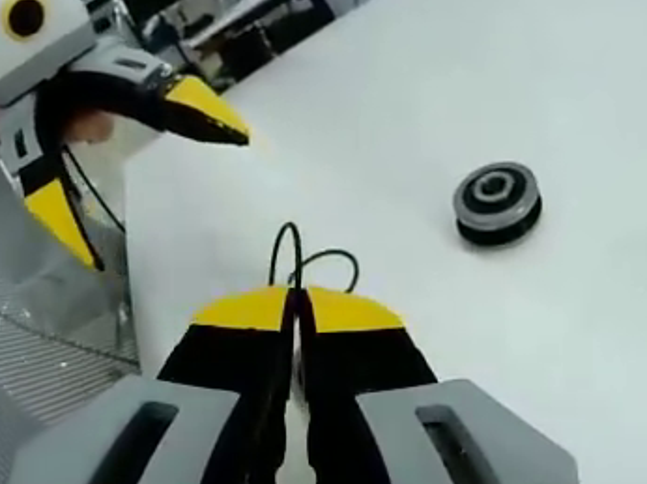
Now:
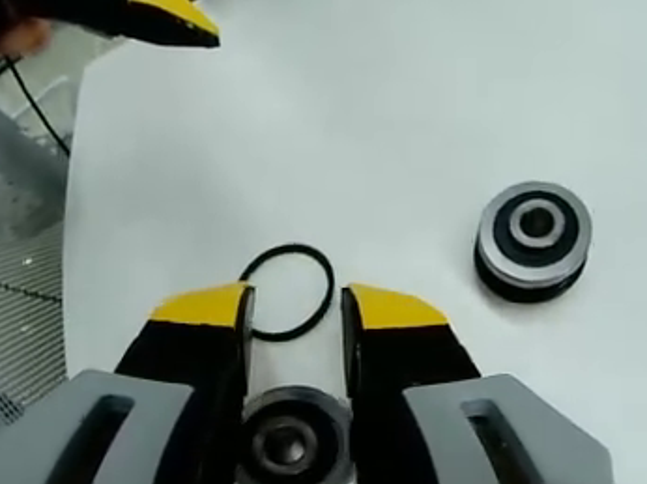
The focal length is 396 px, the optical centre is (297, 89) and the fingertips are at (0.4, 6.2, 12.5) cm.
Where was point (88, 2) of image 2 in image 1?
[134, 100]
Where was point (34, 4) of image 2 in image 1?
[91, 98]
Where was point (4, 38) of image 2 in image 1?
[71, 125]
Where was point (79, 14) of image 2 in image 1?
[129, 109]
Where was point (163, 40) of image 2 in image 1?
[200, 136]
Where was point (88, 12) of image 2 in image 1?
[136, 108]
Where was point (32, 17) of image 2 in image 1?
[94, 108]
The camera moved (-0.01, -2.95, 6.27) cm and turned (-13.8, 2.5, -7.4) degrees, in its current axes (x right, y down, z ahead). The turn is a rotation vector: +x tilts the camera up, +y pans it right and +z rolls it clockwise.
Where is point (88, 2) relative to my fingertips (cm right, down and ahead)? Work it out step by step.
Match in image 1: (134, 100)
Lens distortion: too large to triangulate
Depth ≈ 16.7 cm
Right of the camera ≈ -10.0 cm
Down from the camera ≈ -4.1 cm
Offset = (right, down, depth) − fingertips = (-10.0, -4.1, 16.7) − (0.4, 6.2, 12.5) = (-10.4, -10.3, 4.2) cm
If I closed now, would that point be between the fingertips? no
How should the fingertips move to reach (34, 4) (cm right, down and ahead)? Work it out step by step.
Match in image 1: (91, 98)
Lens distortion: too large to triangulate
Depth ≈ 17.9 cm
Right of the camera ≈ -14.4 cm
Down from the camera ≈ -4.7 cm
Offset = (right, down, depth) − fingertips = (-14.4, -4.7, 17.9) − (0.4, 6.2, 12.5) = (-14.8, -10.9, 5.4) cm
If I closed now, would that point be between the fingertips? no
